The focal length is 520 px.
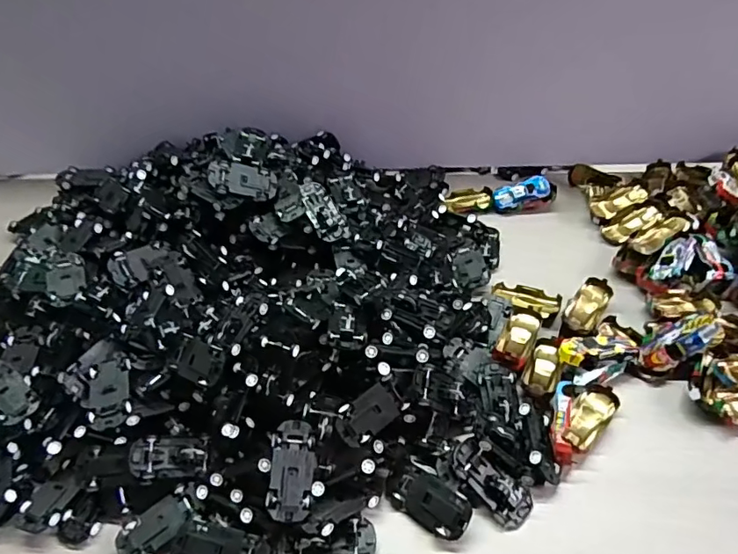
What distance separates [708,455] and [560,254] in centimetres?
22.2

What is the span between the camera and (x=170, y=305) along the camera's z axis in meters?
0.446

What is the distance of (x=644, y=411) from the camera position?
409 millimetres

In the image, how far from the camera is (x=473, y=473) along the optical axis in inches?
14.57

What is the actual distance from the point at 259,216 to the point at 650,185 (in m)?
0.416

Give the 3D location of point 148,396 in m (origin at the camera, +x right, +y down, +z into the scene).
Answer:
(-0.174, 0.094, 0.406)

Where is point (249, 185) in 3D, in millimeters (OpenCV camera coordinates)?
(-114, -88, 493)

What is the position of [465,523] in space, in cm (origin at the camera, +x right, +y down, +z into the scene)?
(6.6, 16.8, 35.2)

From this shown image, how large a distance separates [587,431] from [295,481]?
0.224 m

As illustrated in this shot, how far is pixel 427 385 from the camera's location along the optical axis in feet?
1.271

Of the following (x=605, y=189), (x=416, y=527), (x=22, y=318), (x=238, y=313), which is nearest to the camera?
(x=416, y=527)

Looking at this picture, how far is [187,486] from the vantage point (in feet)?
1.254

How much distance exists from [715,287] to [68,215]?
0.627 meters

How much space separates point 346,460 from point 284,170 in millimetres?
295

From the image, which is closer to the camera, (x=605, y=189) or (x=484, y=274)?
(x=484, y=274)

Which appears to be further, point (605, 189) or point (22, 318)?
point (605, 189)

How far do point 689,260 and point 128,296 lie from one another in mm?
513

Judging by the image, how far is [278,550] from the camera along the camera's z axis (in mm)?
362

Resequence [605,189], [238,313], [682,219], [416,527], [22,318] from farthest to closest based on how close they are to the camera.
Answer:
[605,189], [682,219], [22,318], [238,313], [416,527]

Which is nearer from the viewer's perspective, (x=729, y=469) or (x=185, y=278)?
(x=729, y=469)

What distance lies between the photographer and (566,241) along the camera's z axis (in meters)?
0.545

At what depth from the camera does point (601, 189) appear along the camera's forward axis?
22.89 inches

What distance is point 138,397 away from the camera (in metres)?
0.405
